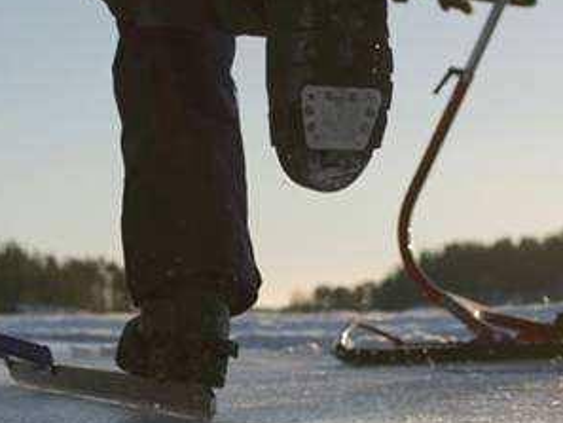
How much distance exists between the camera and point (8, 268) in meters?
46.8

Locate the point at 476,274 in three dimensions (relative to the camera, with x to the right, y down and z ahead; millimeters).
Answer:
(3853, 1252, 25278)

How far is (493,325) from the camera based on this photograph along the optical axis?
407cm

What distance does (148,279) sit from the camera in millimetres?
1823

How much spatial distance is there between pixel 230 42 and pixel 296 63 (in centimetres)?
79

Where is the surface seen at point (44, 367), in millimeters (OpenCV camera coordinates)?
(-430, 283, 2219)

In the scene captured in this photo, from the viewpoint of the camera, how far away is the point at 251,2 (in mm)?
1356

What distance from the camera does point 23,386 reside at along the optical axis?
7.55 ft

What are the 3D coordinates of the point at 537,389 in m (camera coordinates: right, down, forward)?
(0.44, 0.31, 2.21)

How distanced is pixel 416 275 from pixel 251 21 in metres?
3.04

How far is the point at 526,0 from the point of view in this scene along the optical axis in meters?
4.08

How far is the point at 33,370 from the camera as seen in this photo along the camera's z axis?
2268 mm

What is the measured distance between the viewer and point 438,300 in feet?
13.9

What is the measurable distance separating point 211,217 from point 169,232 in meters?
0.07

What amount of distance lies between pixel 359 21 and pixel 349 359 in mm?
1948

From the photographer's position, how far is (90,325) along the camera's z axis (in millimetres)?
8676

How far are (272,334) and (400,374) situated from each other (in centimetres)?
284

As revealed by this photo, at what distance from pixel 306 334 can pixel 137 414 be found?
4.01 m
